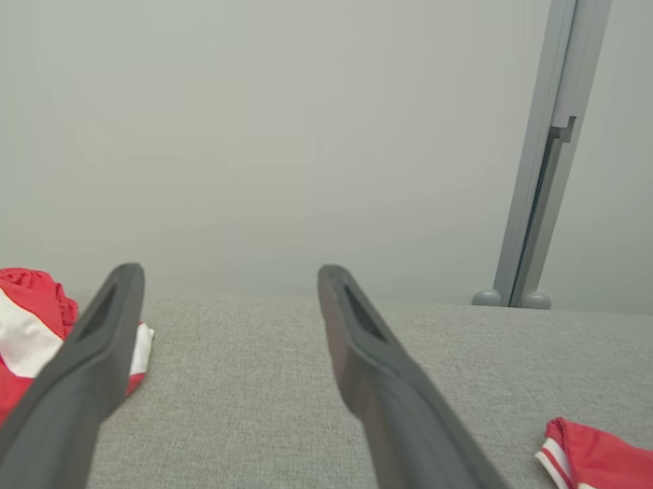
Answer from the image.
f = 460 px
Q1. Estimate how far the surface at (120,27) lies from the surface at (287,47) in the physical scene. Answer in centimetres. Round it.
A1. 24 centimetres

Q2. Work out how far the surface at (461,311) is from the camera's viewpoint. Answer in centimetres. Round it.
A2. 45 centimetres

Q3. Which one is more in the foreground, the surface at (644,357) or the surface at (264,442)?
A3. the surface at (264,442)

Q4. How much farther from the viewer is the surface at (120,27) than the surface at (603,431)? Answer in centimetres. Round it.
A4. 32 centimetres

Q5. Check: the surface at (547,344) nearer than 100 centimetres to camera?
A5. yes

